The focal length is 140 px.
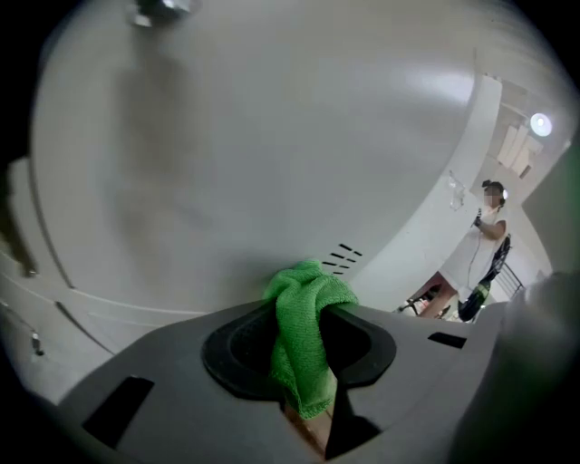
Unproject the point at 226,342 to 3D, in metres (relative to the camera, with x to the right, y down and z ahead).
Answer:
(-0.027, 0.045, 0.044)

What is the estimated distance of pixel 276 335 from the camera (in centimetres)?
8.4

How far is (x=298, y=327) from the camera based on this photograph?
0.074 metres

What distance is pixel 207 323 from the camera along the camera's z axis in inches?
2.14

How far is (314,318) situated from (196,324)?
0.067 metres

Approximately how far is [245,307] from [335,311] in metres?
0.056

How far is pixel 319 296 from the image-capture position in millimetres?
87

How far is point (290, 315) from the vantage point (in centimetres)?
7.8

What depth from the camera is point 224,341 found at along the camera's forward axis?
4.4 cm

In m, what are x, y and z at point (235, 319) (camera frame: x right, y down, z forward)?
(-0.030, 0.047, 0.063)

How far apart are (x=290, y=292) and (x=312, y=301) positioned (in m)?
0.016

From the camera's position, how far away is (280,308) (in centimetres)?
8.3

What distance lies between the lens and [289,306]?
81mm

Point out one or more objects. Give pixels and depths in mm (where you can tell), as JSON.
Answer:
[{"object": "green cloth", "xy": [312, 294], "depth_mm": 86}, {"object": "grey locker door", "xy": [227, 153]}]
